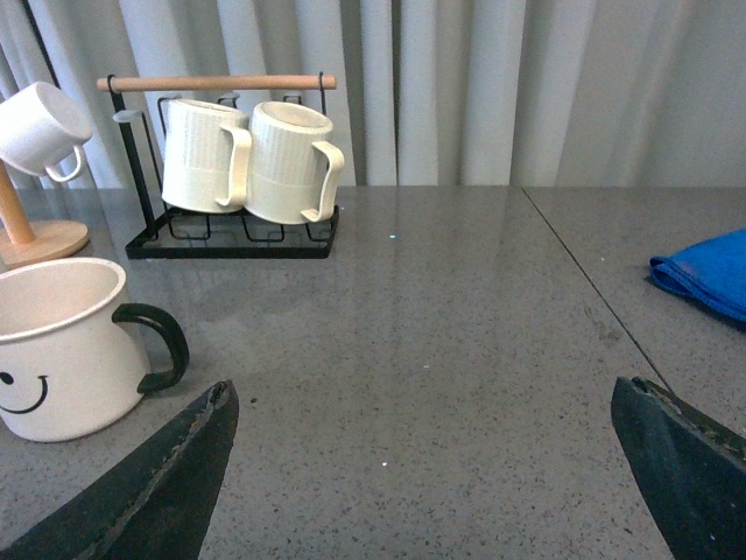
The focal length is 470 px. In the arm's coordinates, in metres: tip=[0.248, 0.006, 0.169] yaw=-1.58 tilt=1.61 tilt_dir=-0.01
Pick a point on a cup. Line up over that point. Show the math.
Cup: pixel (61, 347)
Spot straight below the gripper: below the picture
Offset right in the picture ≈ -0.184 m
Offset up in the picture ≈ 0.132 m
Picture right, in the arm's axes = (cos(yaw), sin(yaw)) = (cos(-1.58), sin(-1.58)) = (-0.009, -1.000)
Picture up, in the arm's axes = (-sin(yaw), cos(yaw)) = (1.000, -0.009)
Move = offset right × picture right + offset up × picture up = -0.184 × (-0.009, -1.000) + 0.132 × (1.000, -0.009) = (0.134, 0.183) m
Target = tip + move = (0.248, 0.006) + (0.134, 0.183) = (0.382, 0.189) m
Distance to move = √(0.134² + 0.183²) = 0.227 m
Lined up already (within 0.02 m)? 0.227 ≥ 0.02, so no
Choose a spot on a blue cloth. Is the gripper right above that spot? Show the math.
Blue cloth: pixel (710, 270)
Spot straight below the gripper: below the picture
Offset right in the picture ≈ 0.282 m
Offset up in the picture ≈ 0.284 m
Picture right, in the arm's axes = (cos(yaw), sin(yaw)) = (cos(-1.58), sin(-1.58)) = (-0.009, -1.000)
Picture up, in the arm's axes = (-sin(yaw), cos(yaw)) = (1.000, -0.009)
Move = offset right × picture right + offset up × picture up = 0.282 × (-0.009, -1.000) + 0.284 × (1.000, -0.009) = (0.281, -0.285) m
Target = tip + move = (0.248, 0.006) + (0.281, -0.285) = (0.529, -0.279) m
Distance to move = √(0.281² + (-0.285)²) = 0.400 m
Lined up (within 0.02 m)? 0.400 ≥ 0.02, so no
